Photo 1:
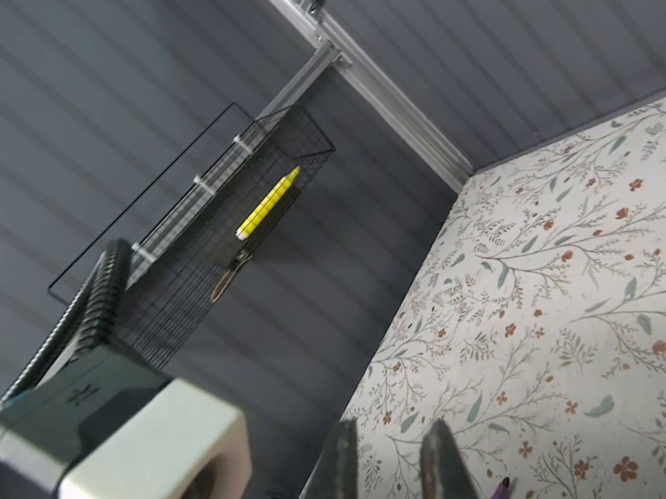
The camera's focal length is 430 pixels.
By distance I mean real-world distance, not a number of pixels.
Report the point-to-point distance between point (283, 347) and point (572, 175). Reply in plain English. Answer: The Euclidean distance from point (283, 347) to point (572, 175) measures 50.8 cm.
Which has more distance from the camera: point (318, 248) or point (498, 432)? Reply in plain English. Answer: Of the pair point (498, 432) and point (318, 248), the one farther out is point (318, 248).
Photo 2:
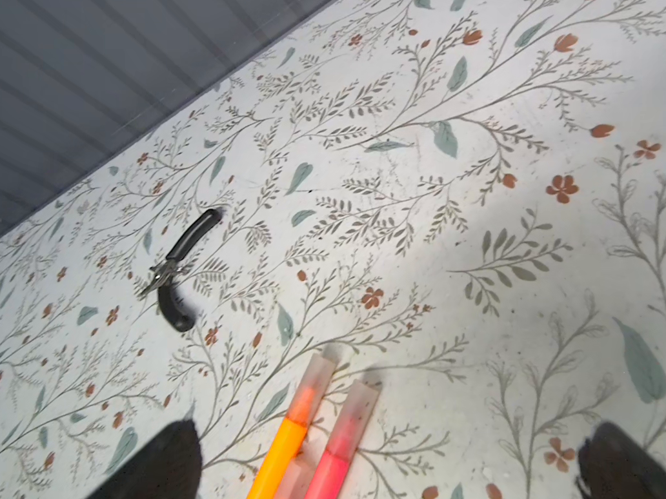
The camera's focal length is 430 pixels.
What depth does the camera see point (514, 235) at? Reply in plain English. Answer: Looking through the camera, point (514, 235) is about 23.2 cm away.
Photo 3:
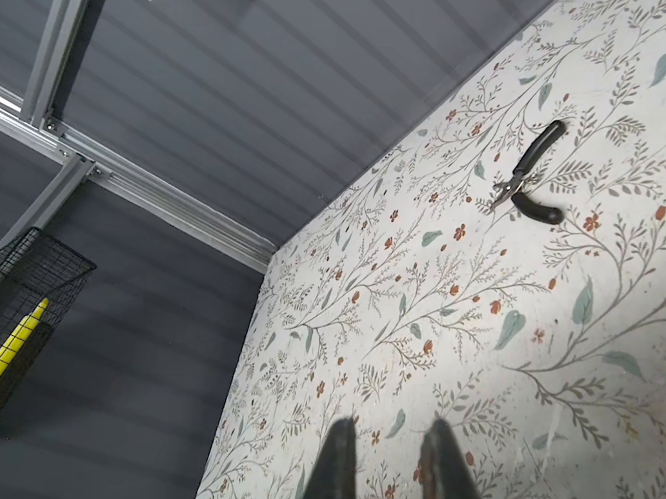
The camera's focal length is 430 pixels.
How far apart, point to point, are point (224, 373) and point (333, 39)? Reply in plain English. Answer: The real-world distance between point (224, 373) and point (333, 39) is approximately 56.5 cm.
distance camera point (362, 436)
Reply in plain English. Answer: Looking through the camera, point (362, 436) is about 42.0 cm away.
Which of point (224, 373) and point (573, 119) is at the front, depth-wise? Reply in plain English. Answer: Between point (224, 373) and point (573, 119), the one more in the foreground is point (573, 119).
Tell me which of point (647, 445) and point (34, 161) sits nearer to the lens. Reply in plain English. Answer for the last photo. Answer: Between point (647, 445) and point (34, 161), the one more in the foreground is point (647, 445).
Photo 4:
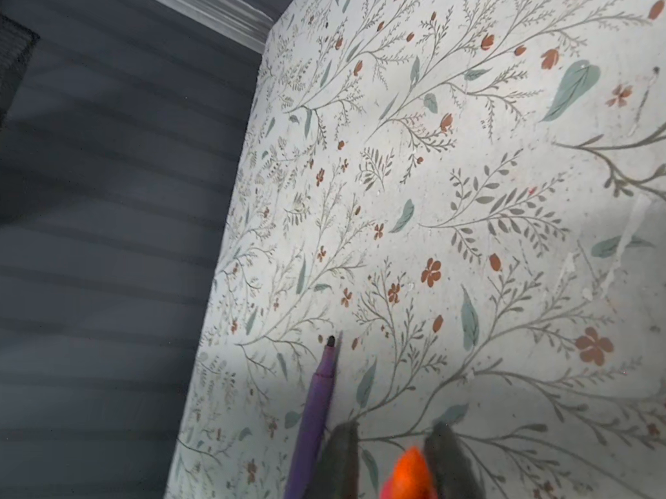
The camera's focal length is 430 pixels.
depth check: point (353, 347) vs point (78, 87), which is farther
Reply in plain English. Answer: Between point (353, 347) and point (78, 87), the one lying at greater depth is point (78, 87).
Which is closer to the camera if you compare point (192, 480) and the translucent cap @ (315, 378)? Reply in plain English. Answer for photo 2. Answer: Comparing point (192, 480) with the translucent cap @ (315, 378), the nearer to the camera is point (192, 480).
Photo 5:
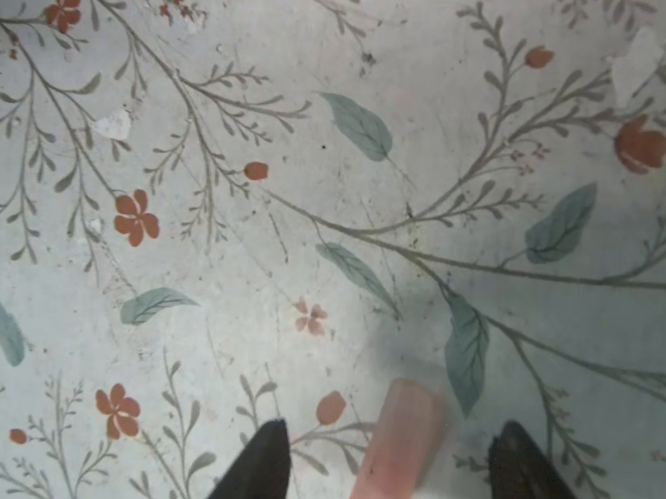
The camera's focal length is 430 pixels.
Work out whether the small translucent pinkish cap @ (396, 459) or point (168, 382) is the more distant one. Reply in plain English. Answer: For the small translucent pinkish cap @ (396, 459) versus point (168, 382), the deeper object is point (168, 382).
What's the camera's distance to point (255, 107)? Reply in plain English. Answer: The distance from the camera to point (255, 107) is 13.5 cm.
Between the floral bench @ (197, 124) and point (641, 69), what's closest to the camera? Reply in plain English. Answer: For the floral bench @ (197, 124) versus point (641, 69), closer to the camera is point (641, 69).
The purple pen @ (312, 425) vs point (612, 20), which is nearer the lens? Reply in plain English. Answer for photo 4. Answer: For the purple pen @ (312, 425) versus point (612, 20), closer to the camera is point (612, 20).
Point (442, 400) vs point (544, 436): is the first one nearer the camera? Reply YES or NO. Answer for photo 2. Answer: NO
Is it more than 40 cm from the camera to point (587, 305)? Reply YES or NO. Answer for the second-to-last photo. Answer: NO
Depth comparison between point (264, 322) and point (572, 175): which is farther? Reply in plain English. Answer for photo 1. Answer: In terms of distance to the camera, between point (264, 322) and point (572, 175) the larger belongs to point (264, 322).
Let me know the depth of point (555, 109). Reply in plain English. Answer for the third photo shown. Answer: The distance between the lens and point (555, 109) is 37.8 cm.
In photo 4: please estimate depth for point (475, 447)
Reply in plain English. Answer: The camera is separated from point (475, 447) by 20.7 cm.
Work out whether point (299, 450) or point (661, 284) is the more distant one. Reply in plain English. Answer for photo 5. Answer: Depth comparison of point (299, 450) and point (661, 284): the farther is point (299, 450).
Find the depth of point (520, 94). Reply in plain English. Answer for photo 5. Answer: The scene depth at point (520, 94) is 10.4 cm.
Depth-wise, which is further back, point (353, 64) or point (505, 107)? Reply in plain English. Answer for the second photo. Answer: Comparing how far point (353, 64) and point (505, 107) are from the camera, the farther is point (353, 64).
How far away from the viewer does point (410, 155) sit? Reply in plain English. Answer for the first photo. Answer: The scene depth at point (410, 155) is 88.0 cm.
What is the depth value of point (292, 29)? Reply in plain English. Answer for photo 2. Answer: Relative to the camera, point (292, 29) sits at a depth of 49.5 cm.
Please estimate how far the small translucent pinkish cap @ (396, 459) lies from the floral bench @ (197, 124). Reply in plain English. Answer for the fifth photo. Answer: The real-world distance between the small translucent pinkish cap @ (396, 459) and the floral bench @ (197, 124) is approximately 11.3 cm.
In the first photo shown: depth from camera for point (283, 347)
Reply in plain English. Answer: From where the picture was taken, point (283, 347) is about 74.0 cm away.
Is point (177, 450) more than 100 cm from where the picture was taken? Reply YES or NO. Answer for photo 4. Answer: NO
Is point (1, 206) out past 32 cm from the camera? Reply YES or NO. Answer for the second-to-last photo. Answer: YES
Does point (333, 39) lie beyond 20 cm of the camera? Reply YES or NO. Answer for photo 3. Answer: YES
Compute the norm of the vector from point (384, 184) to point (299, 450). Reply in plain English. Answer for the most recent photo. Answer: The segment joining point (384, 184) and point (299, 450) has a length of 8.1 cm.
